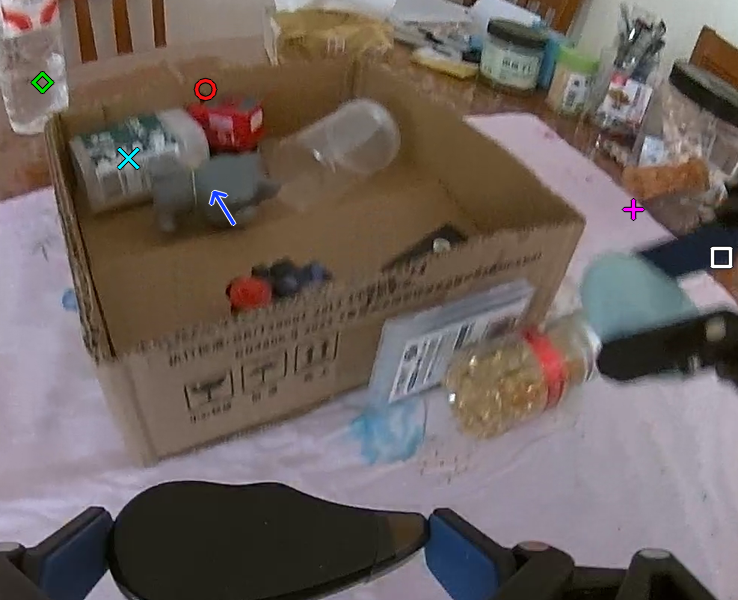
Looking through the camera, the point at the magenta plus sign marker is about 46 centimeters away.
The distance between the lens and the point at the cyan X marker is 31 centimeters.
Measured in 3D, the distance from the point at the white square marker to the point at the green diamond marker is 51 centimeters.
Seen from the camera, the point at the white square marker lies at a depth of 19 centimeters.
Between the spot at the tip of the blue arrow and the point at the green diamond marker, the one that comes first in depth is the spot at the tip of the blue arrow.
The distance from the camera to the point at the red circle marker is 37 centimeters.
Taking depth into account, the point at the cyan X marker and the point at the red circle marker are 10 centimeters apart.
